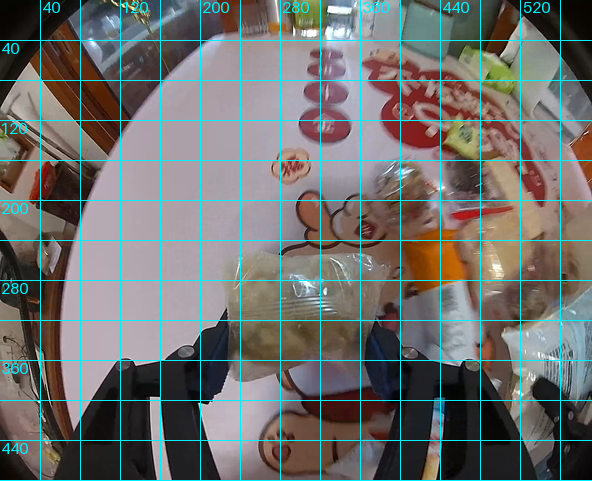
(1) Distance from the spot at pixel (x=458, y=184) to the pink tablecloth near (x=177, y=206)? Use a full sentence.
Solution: The Euclidean distance from the pink tablecloth near (x=177, y=206) to the spot at pixel (x=458, y=184) measures 25cm.
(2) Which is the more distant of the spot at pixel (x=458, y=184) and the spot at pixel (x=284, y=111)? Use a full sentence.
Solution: In terms of distance to the camera, between the spot at pixel (x=458, y=184) and the spot at pixel (x=284, y=111) the larger belongs to the spot at pixel (x=284, y=111).
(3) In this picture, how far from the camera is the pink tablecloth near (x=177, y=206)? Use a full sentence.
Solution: The camera's distance to the pink tablecloth near (x=177, y=206) comes out to 18cm.
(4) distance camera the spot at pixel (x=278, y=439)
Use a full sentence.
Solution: The image puts the spot at pixel (x=278, y=439) at a depth of 12cm.
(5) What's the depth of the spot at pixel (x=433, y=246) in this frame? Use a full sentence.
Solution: Looking through the camera, the spot at pixel (x=433, y=246) is about 14cm away.
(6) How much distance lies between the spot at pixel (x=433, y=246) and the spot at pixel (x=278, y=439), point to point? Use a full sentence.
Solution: The spot at pixel (x=433, y=246) and the spot at pixel (x=278, y=439) are 17cm apart.
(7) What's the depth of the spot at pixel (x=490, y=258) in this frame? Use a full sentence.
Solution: The z-distance from the camera to the spot at pixel (x=490, y=258) is 12cm.
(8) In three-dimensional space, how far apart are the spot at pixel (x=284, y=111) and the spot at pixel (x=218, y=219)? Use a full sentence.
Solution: distance from the spot at pixel (x=284, y=111) to the spot at pixel (x=218, y=219) is roughly 14cm
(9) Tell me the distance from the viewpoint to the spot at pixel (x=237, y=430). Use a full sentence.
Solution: Looking through the camera, the spot at pixel (x=237, y=430) is about 12cm away.
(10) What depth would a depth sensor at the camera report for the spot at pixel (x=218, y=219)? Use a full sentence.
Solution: In this image, the depth of the spot at pixel (x=218, y=219) is roughly 17cm.
